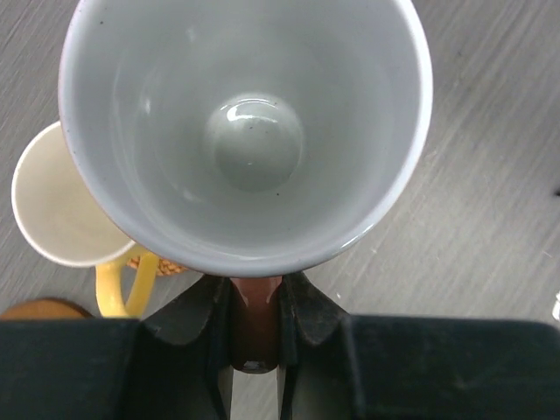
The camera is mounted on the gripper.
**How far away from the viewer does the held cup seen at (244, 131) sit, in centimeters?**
16.1cm

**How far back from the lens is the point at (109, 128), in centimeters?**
9.1cm

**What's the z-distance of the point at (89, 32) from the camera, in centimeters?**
8.0cm

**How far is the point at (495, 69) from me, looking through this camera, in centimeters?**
30.7cm

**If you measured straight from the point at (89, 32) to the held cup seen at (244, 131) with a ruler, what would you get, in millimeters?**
85mm

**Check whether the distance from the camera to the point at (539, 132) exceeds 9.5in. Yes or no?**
yes

